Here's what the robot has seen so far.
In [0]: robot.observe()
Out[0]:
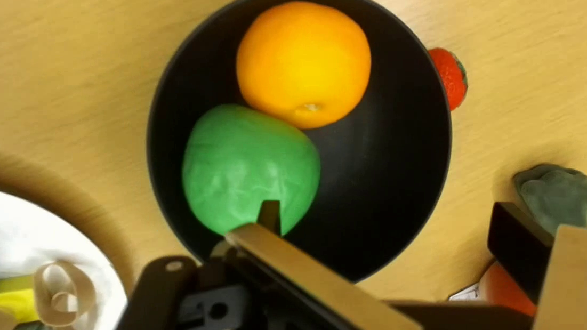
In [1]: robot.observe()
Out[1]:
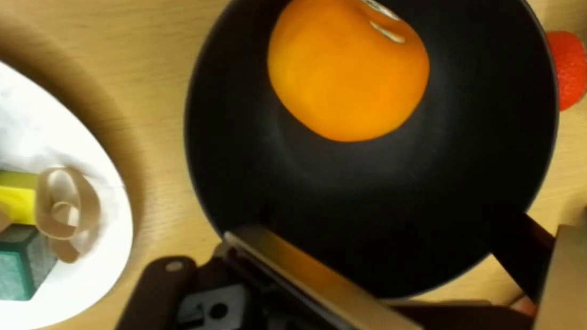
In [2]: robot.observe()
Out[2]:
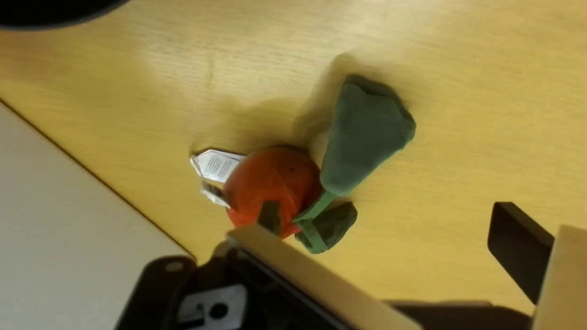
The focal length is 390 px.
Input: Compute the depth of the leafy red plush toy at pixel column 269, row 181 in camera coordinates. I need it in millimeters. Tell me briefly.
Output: It's roughly 288 millimeters from the lens.
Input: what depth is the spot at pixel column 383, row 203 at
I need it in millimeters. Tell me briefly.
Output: Around 392 millimeters.
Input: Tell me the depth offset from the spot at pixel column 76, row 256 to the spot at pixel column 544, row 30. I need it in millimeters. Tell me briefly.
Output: Something like -73 millimeters.
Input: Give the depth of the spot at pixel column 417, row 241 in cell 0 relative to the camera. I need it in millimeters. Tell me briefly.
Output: I'd say 348 millimeters.
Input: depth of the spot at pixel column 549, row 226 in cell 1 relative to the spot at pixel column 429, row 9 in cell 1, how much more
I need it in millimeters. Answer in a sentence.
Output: The spot at pixel column 549, row 226 in cell 1 sits 107 millimeters further back.
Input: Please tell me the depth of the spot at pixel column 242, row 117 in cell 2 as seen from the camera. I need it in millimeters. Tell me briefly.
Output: 309 millimeters or so.
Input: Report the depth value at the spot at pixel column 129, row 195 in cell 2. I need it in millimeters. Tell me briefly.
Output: The depth is 382 millimeters.
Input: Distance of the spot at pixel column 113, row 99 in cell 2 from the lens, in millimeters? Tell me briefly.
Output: Estimated at 299 millimeters.
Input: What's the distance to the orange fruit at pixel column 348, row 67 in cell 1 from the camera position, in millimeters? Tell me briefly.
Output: About 172 millimeters from the camera.
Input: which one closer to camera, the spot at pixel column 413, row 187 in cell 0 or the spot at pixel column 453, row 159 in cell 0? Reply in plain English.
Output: The spot at pixel column 413, row 187 in cell 0, I think.
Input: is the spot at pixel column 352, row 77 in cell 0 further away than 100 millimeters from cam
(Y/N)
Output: Y
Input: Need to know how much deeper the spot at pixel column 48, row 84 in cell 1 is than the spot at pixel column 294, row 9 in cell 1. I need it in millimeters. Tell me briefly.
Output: by 46 millimeters
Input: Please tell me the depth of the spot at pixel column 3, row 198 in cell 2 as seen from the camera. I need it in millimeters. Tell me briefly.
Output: Looks like 286 millimeters.
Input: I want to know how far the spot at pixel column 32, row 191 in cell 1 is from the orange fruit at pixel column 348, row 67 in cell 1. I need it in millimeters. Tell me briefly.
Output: ~202 millimeters
